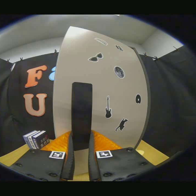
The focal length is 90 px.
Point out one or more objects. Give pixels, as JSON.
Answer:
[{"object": "cabinet door", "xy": [112, 90]}, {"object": "black vertical handle", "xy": [81, 109]}]

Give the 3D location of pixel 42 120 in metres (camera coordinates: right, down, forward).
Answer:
(-0.534, 0.258, 0.729)

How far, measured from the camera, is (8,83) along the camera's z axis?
2.133 feet

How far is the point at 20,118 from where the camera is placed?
2.330 feet

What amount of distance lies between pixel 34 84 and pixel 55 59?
410mm

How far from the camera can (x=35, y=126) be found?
2.371ft

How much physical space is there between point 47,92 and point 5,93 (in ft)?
1.98

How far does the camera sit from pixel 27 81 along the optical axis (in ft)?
2.45

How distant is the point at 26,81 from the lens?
74.4 centimetres

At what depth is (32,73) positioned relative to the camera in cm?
76.4

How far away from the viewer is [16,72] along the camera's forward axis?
28.11 inches

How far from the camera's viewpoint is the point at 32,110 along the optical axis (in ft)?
2.38

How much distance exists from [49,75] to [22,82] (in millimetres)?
378

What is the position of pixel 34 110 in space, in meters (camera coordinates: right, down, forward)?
(-0.638, 0.142, 0.730)

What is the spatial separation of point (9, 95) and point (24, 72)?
386 millimetres
